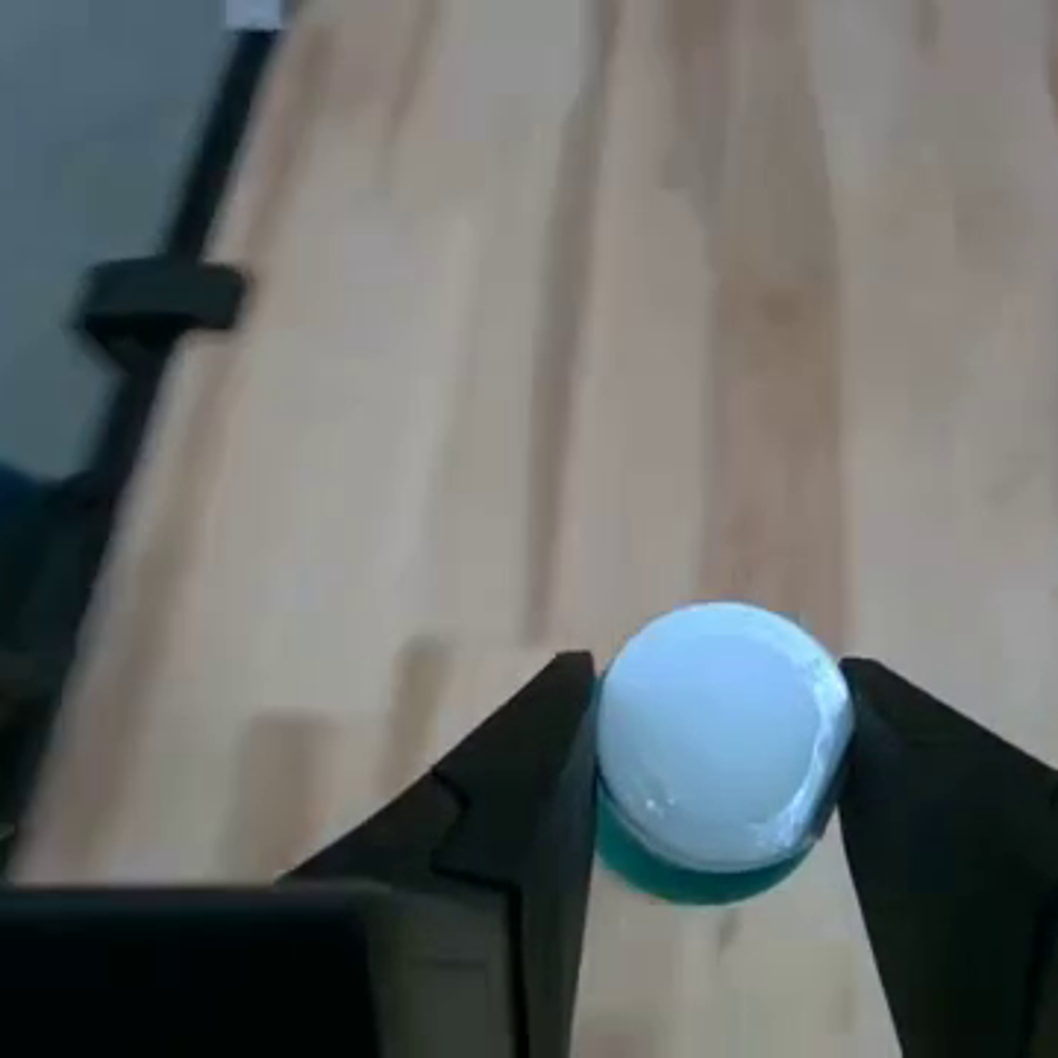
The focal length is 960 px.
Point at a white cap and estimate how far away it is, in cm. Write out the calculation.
Location: (727, 718)
Edge pixels: (724, 603), (724, 871)
Span in pixels = 871 - 603 = 268 px
Real span: about 2.7 cm
Depth = focal length * real span / span in pixels = 960 * 2.7 / 268 = 9.7 cm
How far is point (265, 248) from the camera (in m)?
0.361
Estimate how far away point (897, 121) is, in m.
0.380
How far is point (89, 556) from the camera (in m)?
0.307
